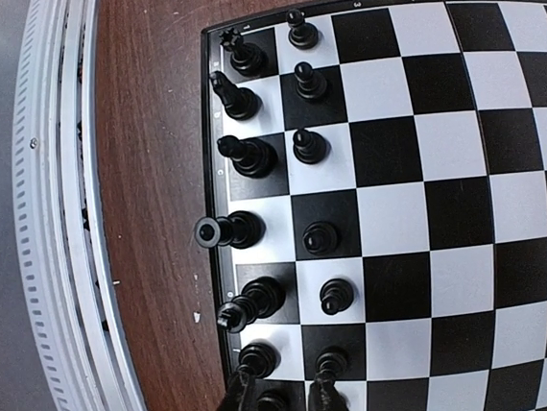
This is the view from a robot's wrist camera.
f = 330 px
The point at (479,126) and the point at (122,102): which is further from the camera? Answer: The point at (122,102)
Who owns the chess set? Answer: I can't tell from the photo.
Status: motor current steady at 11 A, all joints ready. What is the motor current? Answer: 11 A.
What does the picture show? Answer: A chessboard with black chess pieces lined up along one side, resting on a brown wood-look surface.
The point located at (60,225) or the point at (249,402): which one is farther away from the camera? Answer: The point located at (60,225)
How far away from the viewer does the board located at (463,225) sit? Answer: ~0.130 meters
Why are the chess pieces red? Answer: They aren't red; they're black.
